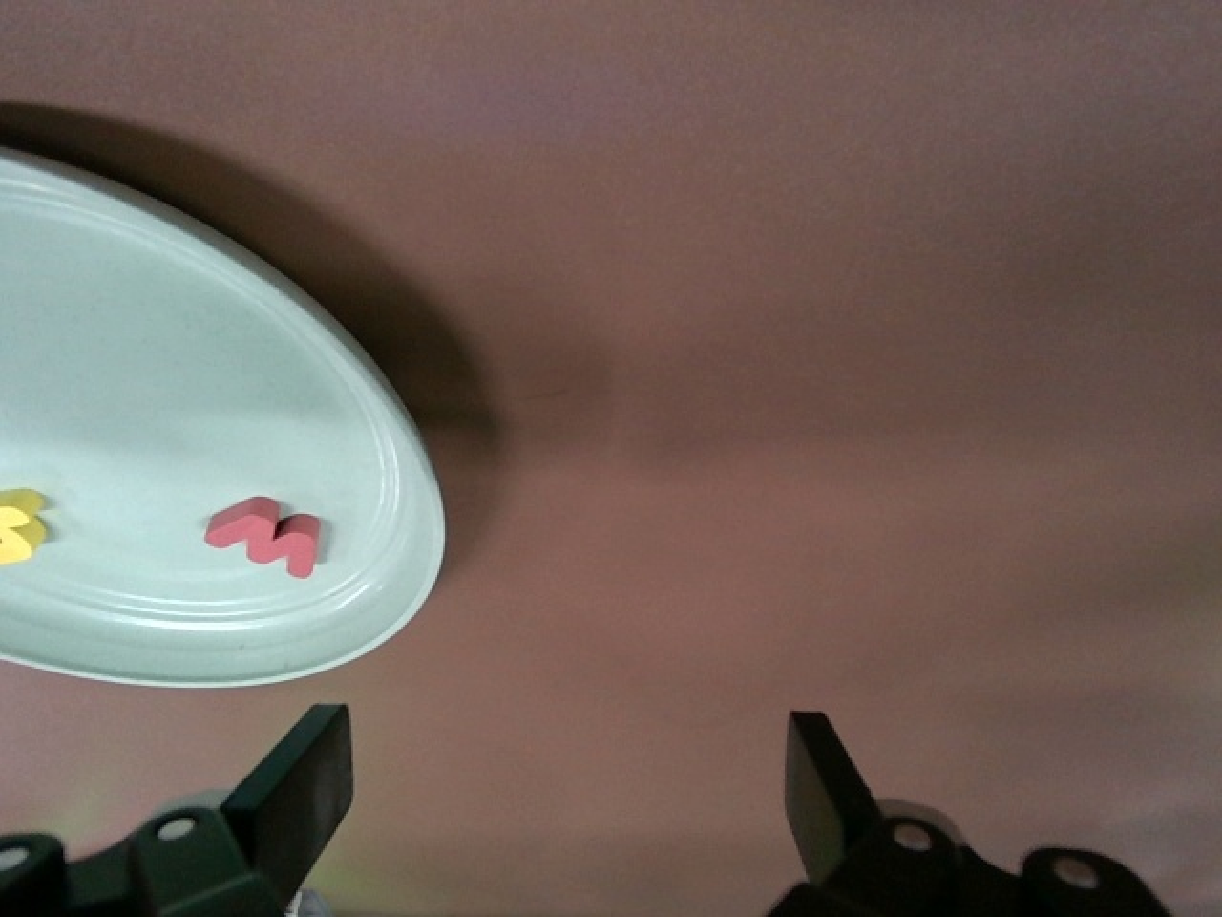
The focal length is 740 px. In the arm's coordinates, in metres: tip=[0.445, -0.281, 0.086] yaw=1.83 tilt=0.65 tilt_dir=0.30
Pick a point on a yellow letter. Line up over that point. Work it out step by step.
Yellow letter: pixel (18, 524)
Spot straight below the gripper: (572, 460)
Gap right in the picture ~ -0.173 m
Gap up in the picture ~ -0.008 m
Picture right, in the arm's axes = (cos(yaw), sin(yaw)) = (cos(1.83), sin(1.83)) = (-0.256, 0.967)
Picture up, in the arm's axes = (-sin(yaw), cos(yaw)) = (-0.967, -0.256)
Move = gap right * picture right + gap up * picture up = -0.173 * (-0.256, 0.967) + (-0.008) * (-0.967, -0.256) = (0.052, -0.165) m
New position = tip + move = (0.445, -0.281) + (0.052, -0.165) = (0.497, -0.446) m
Length of the move = sqrt(0.052**2 + (-0.165)**2) = 0.173 m
Lined up already (within 0.02 m)? 0.173 >= 0.02, so no
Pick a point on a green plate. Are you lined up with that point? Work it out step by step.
Green plate: pixel (392, 574)
Spot straight below the gripper: (572, 460)
Gap right in the picture ~ -0.062 m
Gap up in the picture ~ -0.034 m
Picture right, in the arm's axes = (cos(yaw), sin(yaw)) = (cos(1.83), sin(1.83)) = (-0.256, 0.967)
Picture up, in the arm's axes = (-sin(yaw), cos(yaw)) = (-0.967, -0.256)
Move = gap right * picture right + gap up * picture up = -0.062 * (-0.256, 0.967) + (-0.034) * (-0.967, -0.256) = (0.049, -0.051) m
New position = tip + move = (0.445, -0.281) + (0.049, -0.051) = (0.494, -0.332) m
Length of the move = sqrt(0.049**2 + (-0.051)**2) = 0.071 m
Lined up (within 0.02 m)? 0.071 >= 0.02, so no
